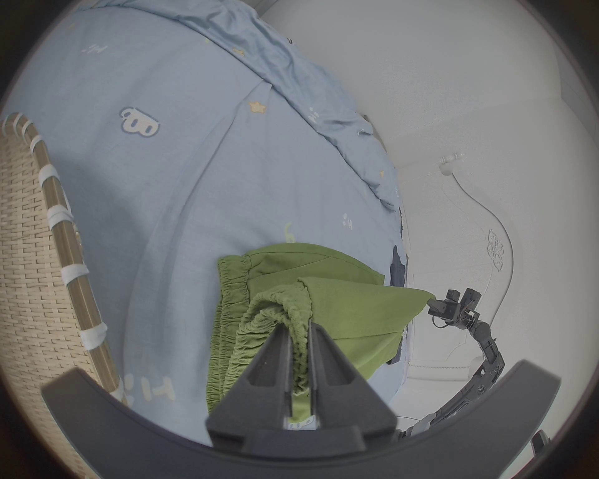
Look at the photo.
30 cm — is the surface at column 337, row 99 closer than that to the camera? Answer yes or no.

No.

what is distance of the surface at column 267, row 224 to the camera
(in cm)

20.6

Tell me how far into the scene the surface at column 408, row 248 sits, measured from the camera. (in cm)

90.3

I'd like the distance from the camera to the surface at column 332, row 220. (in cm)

32.7

